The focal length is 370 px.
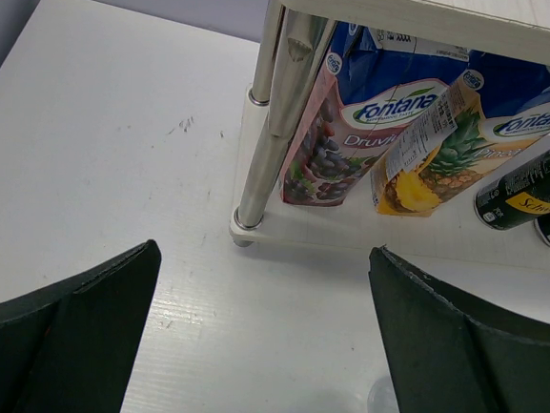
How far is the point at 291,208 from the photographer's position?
15.90 inches

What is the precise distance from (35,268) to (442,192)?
1.398ft

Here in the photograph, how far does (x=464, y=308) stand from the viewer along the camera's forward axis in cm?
8.4

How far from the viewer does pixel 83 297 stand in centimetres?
9.3

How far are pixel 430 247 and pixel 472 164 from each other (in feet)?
0.46

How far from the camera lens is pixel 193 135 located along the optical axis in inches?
19.46

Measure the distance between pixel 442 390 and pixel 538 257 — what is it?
44.7 centimetres

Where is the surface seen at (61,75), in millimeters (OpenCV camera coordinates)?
(-284, -174, 495)

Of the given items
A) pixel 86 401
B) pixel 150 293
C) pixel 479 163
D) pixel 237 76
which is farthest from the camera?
pixel 237 76

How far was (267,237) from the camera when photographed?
39.0 cm

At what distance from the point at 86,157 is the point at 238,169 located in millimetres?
195

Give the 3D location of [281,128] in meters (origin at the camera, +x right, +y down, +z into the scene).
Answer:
(0.004, -0.046, 0.221)

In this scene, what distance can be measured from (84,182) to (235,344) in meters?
0.26

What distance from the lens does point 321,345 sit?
0.42 m

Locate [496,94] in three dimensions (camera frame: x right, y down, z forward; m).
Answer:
(0.149, -0.075, 0.249)

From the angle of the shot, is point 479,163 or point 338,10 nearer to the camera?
point 338,10

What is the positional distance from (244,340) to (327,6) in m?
0.35

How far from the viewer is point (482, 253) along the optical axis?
425 mm

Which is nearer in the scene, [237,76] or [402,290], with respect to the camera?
[402,290]

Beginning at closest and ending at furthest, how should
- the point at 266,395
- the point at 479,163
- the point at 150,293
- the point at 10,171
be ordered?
the point at 150,293 < the point at 479,163 < the point at 266,395 < the point at 10,171

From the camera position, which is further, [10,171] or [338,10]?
[10,171]

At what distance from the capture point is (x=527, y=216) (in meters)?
0.39

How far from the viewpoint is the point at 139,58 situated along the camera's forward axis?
528 millimetres
